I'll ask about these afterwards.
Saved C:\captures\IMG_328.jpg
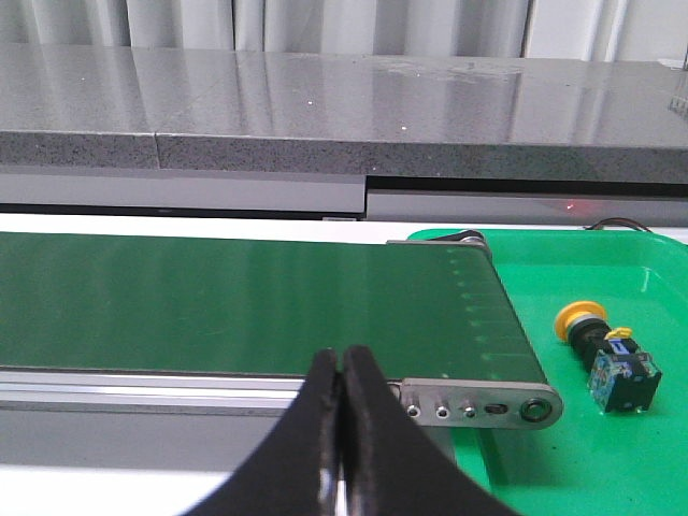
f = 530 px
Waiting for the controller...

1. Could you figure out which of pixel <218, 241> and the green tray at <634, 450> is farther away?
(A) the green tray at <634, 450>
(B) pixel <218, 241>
(B)
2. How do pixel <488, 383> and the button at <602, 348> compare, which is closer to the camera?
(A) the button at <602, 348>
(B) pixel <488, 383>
(B)
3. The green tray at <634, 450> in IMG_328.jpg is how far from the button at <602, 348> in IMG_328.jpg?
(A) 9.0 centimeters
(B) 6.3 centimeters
(B)
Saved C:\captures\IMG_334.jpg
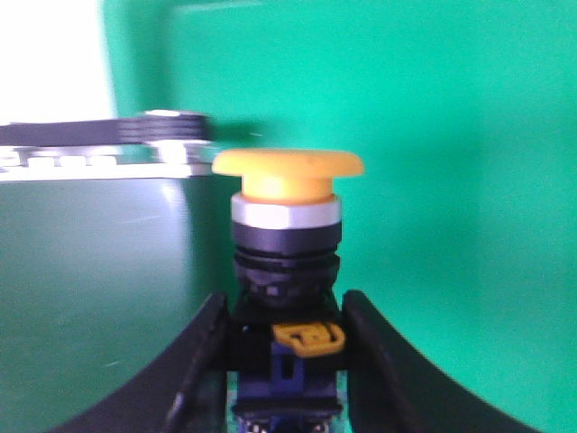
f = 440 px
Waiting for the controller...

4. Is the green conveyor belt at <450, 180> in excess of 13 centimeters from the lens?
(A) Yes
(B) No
(A)
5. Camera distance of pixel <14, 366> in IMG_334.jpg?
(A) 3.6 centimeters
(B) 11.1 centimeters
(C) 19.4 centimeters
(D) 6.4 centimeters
(C)
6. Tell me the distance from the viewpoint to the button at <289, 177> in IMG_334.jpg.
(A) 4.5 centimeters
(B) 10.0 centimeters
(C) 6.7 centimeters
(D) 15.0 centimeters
(B)
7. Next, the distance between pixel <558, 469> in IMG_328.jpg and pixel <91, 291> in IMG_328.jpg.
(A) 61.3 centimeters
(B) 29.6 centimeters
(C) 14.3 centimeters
(B)
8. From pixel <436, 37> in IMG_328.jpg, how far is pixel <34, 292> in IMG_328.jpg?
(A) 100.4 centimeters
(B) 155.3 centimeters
(A)
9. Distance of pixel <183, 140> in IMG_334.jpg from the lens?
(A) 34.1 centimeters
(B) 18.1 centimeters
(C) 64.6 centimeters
(B)
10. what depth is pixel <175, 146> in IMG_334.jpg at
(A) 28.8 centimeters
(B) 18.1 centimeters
(B)
